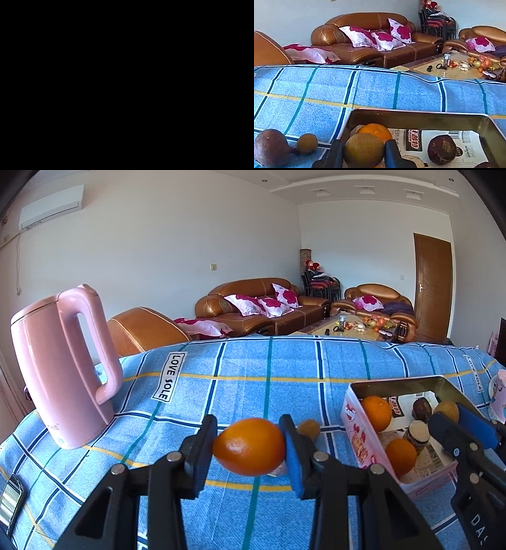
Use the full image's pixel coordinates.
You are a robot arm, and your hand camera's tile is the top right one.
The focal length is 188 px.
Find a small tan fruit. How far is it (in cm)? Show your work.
Position in the image: (307, 142)
Opposite edges: (307, 133), (307, 154)
Apparent span = 154 - 133 = 21 px
Actual span ≈ 2.7 cm
Distance = focal length × actual span / apparent span = 188 × 2.7 / 21 = 24.2 cm
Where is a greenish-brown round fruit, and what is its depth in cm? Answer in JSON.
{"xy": [363, 151], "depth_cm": 11.2}
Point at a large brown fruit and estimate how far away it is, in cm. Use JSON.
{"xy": [271, 148], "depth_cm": 19.0}
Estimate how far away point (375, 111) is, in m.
0.249
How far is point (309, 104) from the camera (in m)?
0.309
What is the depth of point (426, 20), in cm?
351.8
